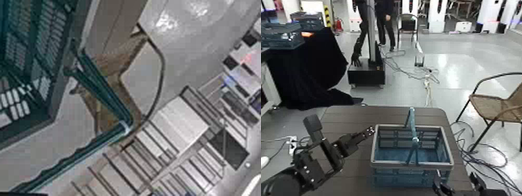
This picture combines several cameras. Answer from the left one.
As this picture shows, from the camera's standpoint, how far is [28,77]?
516 millimetres

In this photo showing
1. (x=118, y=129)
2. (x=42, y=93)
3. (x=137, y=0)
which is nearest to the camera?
(x=118, y=129)

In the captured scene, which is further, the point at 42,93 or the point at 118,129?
the point at 42,93

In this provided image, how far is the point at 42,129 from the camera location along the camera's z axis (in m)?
0.498

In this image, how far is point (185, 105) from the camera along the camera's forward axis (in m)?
5.724

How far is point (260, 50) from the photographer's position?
607.5cm

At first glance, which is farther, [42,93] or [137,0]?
[137,0]

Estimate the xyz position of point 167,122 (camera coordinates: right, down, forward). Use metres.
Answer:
(0.676, 0.433, 5.357)

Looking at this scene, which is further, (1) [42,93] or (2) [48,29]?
(1) [42,93]

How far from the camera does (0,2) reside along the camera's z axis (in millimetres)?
458

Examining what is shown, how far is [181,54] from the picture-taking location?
167.58 inches

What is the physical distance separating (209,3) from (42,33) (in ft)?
10.967

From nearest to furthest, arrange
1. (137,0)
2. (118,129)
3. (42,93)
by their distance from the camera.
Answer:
1. (118,129)
2. (42,93)
3. (137,0)

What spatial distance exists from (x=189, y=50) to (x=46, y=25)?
4118mm

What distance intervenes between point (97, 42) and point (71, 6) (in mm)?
376

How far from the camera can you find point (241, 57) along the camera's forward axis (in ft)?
20.653

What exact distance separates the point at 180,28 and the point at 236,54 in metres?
3.369

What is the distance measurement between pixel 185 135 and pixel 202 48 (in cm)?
157.2

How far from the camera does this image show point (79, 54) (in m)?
0.386

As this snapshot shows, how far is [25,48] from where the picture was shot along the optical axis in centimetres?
47.9

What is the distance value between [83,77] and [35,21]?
10.2cm

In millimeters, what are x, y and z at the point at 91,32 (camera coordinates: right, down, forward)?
(-81, -145, 686)

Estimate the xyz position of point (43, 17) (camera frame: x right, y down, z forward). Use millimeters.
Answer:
(-108, -104, 409)
